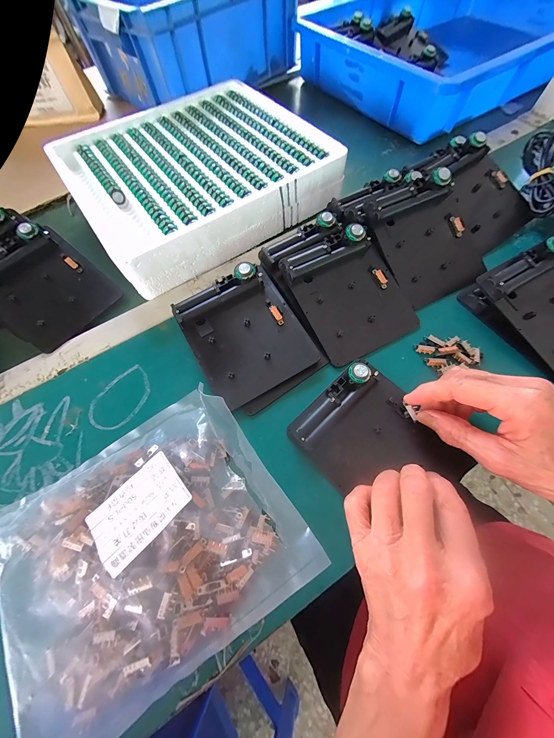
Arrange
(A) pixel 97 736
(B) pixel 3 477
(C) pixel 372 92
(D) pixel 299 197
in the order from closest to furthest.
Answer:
(A) pixel 97 736 < (B) pixel 3 477 < (D) pixel 299 197 < (C) pixel 372 92

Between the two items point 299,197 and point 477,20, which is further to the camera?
point 477,20

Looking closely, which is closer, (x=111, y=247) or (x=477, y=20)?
(x=111, y=247)

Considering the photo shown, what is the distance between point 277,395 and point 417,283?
20.6cm

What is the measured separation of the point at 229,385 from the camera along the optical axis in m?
0.249

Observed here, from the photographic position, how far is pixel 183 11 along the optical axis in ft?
1.198

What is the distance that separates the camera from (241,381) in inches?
9.90

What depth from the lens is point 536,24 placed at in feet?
1.935

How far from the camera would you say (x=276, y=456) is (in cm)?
22.8

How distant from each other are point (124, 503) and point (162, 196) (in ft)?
1.116

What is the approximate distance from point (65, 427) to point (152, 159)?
0.363m

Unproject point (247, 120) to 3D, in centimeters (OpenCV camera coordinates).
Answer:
(-4.5, -37.7, 38.2)

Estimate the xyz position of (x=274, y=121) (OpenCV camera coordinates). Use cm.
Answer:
(-0.4, -36.8, 37.5)

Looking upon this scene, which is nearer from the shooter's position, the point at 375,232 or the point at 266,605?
the point at 266,605

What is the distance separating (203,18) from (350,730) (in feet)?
2.685

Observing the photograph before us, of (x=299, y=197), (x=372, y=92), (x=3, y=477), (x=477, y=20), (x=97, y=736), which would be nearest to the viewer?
(x=97, y=736)

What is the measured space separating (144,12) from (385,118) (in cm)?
38.6

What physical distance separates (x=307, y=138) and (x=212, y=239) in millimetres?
213

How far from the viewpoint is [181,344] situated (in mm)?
277

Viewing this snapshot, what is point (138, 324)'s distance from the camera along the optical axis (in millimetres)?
293

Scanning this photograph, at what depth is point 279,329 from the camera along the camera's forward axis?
264 mm

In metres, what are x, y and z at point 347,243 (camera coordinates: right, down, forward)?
(0.076, -0.137, 0.274)

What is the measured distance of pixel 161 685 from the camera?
165mm
